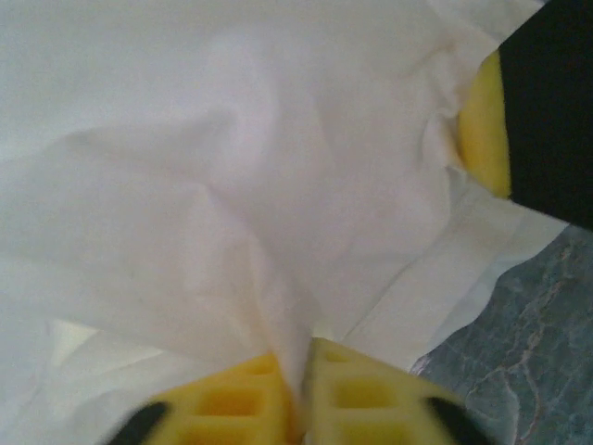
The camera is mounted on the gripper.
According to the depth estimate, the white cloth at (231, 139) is 5 inches from the camera.
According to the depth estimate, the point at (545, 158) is 3 inches from the camera.
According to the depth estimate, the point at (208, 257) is 4 inches from the camera.
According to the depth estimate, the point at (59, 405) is 4 inches from the camera.
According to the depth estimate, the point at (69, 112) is 5 inches from the camera.
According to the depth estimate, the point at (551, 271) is 5 inches from the camera.
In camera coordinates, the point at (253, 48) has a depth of 5 inches.
